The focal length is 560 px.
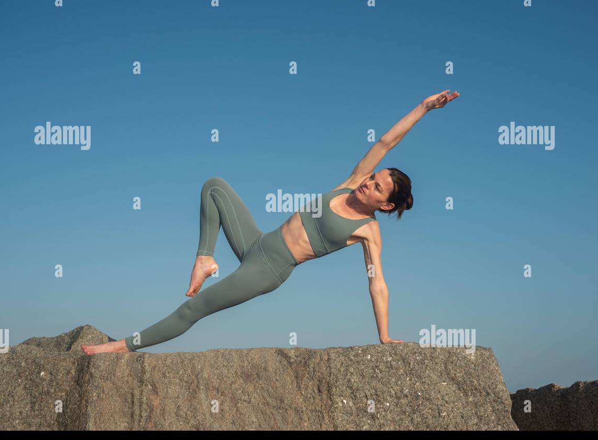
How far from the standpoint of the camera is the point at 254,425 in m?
4.32

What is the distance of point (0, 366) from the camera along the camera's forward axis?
448cm

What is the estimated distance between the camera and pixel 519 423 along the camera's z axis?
260 inches

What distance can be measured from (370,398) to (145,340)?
6.47 ft

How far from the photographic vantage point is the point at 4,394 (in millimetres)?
4428

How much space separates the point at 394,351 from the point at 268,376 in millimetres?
1023

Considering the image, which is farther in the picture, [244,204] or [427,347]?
[244,204]

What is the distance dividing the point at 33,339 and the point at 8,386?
7.44 feet

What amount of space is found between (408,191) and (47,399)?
11.4 feet

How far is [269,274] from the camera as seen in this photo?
4.97 meters

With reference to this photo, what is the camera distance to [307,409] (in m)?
4.38

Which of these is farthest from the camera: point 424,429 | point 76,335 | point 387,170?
point 76,335

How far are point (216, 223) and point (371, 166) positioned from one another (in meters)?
1.55

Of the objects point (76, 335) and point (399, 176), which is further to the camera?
point (76, 335)

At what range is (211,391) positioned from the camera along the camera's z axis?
4.39 m

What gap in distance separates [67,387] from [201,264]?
4.97 feet

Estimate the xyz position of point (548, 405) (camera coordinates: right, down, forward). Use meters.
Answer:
(2.72, 2.03, 6.12)

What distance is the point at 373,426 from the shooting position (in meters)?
4.27

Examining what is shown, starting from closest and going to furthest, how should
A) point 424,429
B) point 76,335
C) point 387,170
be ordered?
point 424,429
point 387,170
point 76,335

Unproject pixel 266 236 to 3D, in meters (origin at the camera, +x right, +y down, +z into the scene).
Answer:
(-0.29, 0.15, 5.12)

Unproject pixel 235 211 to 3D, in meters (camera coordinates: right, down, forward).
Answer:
(-0.61, -0.08, 5.33)

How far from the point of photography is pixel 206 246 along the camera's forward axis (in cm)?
528
